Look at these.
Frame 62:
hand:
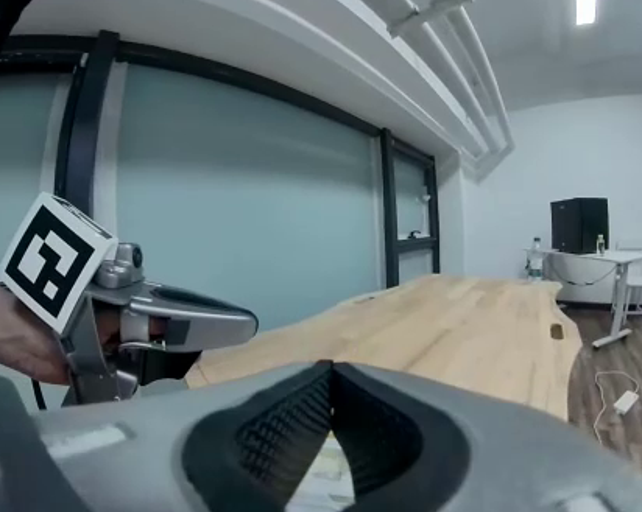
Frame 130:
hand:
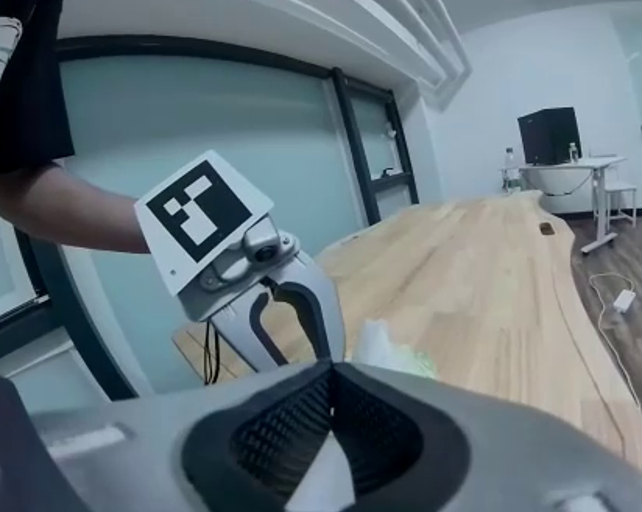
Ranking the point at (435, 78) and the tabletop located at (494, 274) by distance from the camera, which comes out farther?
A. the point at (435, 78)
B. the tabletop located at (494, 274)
A

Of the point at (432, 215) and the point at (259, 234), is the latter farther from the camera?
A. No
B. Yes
A

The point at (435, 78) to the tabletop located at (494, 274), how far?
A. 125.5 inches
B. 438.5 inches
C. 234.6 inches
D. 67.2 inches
A

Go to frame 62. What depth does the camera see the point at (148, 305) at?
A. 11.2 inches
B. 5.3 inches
B

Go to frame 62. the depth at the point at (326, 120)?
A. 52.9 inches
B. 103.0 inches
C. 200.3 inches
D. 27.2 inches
A

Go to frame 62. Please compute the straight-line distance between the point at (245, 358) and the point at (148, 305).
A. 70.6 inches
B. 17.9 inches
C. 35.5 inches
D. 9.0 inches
B

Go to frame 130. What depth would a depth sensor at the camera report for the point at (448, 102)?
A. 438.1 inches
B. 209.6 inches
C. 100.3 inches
C

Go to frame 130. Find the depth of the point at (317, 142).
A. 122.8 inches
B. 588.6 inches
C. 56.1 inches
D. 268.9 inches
C

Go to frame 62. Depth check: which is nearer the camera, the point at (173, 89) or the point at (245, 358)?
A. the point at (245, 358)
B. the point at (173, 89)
A

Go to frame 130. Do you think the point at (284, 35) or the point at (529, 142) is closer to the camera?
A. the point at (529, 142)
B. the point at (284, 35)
B

